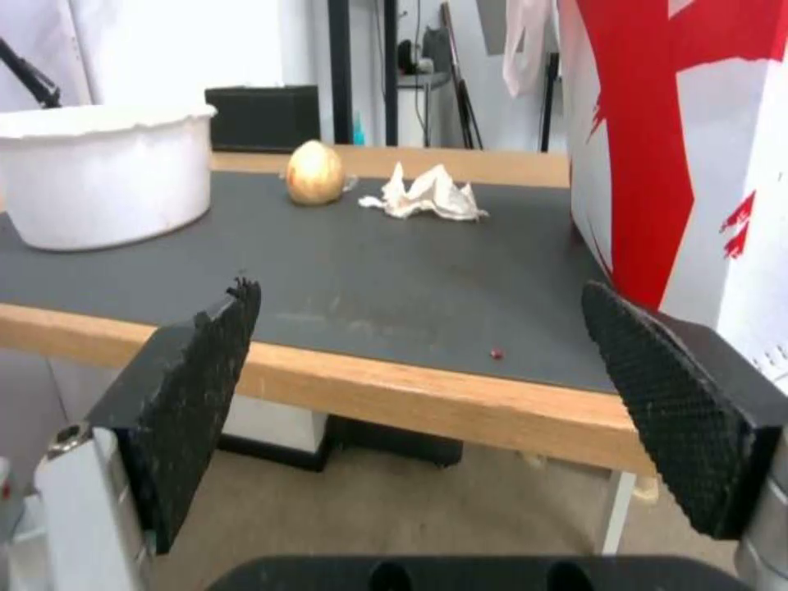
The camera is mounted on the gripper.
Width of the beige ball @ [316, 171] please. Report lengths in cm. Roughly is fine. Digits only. 7
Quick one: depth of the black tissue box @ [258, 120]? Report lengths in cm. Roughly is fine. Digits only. 82
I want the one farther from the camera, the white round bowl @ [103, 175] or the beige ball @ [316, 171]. beige ball
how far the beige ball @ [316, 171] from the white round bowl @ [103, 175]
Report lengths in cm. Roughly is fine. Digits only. 22
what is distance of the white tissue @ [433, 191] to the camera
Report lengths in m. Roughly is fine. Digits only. 0.48
